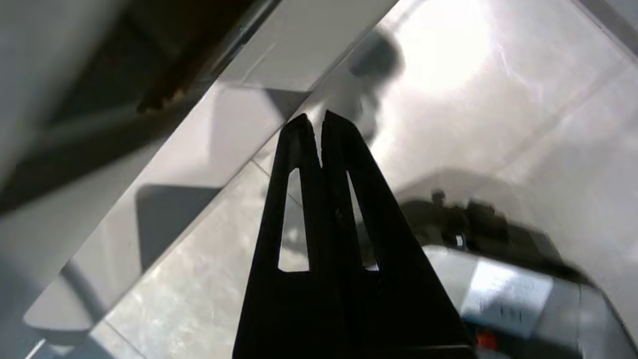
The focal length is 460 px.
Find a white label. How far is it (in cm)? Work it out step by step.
Location: (503, 303)
Opposite edges: (469, 285), (542, 309)
Span in the image = √((542 − 469)² + (309 − 285)²) = 77 px
Physical span ≈ 10.6 cm
Depth = focal length × physical span ÷ span in the image = 460 × 10.6 ÷ 77 = 63.3 cm
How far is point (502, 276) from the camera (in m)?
0.649
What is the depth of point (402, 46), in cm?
82.8
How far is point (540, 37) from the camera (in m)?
0.773
